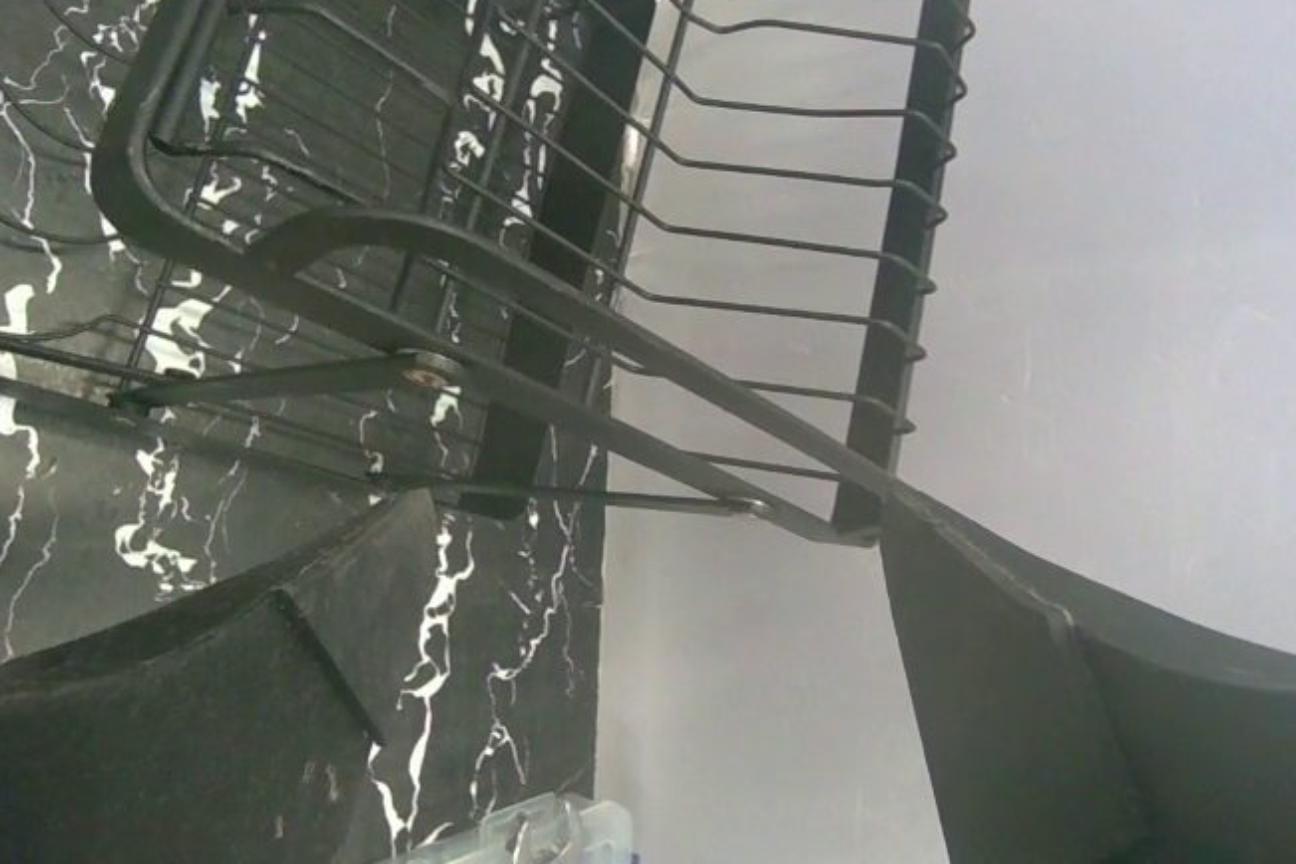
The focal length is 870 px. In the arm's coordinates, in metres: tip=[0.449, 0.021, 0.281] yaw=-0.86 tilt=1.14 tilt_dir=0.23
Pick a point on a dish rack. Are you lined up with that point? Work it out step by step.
Dish rack: at (351, 126)
Where the gripper would land, going straight down: (153, 473)
Gap right in the picture: about 0.076 m
Gap up in the picture: about 0.157 m
Picture right, in the arm's axes = (cos(yaw), sin(yaw)) = (cos(-0.86), sin(-0.86)) = (0.652, -0.758)
Picture up, in the arm's axes = (-sin(yaw), cos(yaw)) = (0.758, 0.652)
Move = gap right * picture right + gap up * picture up = 0.076 * (0.652, -0.758) + 0.157 * (0.758, 0.652) = (0.169, 0.045) m
Target = tip + move = (0.449, 0.021) + (0.169, 0.045) = (0.618, 0.066) m
Length of the move = sqrt(0.169^2 + 0.045^2) = 0.175 m
Lined up (within 0.02 m)? 0.175 >= 0.02, so no
